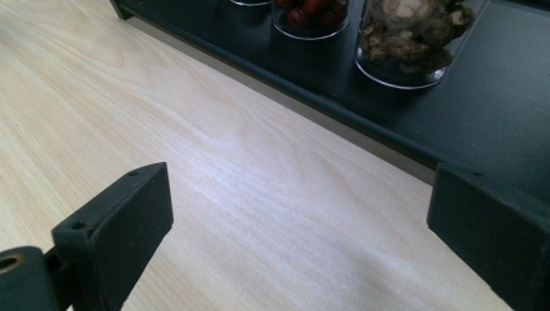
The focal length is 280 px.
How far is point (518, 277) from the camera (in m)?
0.066
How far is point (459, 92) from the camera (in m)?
0.180
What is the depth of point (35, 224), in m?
0.153
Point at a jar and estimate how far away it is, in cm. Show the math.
Pixel: (310, 20)
Opposite edges: (273, 20), (348, 20)
Apparent span = 348 - 273 = 75 px
Actual span: about 5.9 cm
Distance = focal length * actual span / apparent span = 280 * 5.9 / 75 = 22.0 cm
